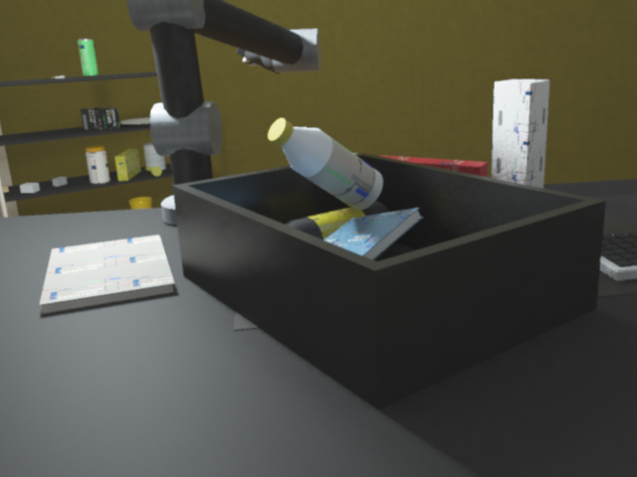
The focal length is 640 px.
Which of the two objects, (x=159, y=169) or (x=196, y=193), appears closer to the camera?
(x=196, y=193)

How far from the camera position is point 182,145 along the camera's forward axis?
102.8cm

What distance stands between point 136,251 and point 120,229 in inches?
7.06

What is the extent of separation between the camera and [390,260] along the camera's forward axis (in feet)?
1.619

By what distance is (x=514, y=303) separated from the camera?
1.910 feet

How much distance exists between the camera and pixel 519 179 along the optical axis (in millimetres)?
1119

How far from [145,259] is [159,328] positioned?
20.3 centimetres

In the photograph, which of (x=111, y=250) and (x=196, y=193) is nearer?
(x=196, y=193)

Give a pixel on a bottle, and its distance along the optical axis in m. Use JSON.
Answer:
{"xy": [327, 164], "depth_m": 0.776}

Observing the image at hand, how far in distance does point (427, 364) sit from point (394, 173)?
0.399 m

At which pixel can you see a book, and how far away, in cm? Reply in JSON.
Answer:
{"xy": [106, 273], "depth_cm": 82.2}

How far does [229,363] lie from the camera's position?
60.3cm

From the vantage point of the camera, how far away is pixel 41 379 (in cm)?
59.5

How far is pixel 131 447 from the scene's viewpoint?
486 millimetres

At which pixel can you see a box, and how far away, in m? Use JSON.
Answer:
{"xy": [520, 131], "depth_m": 1.095}

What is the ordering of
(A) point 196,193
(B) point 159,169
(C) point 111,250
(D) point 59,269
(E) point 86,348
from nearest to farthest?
(E) point 86,348 < (A) point 196,193 < (D) point 59,269 < (C) point 111,250 < (B) point 159,169

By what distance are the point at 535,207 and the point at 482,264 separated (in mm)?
184

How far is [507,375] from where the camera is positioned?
0.552m

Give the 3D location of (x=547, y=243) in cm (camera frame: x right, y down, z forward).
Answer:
(21.7, 0.5, 59.1)

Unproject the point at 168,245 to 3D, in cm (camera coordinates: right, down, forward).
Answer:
(-22.3, 1.1, 96.1)
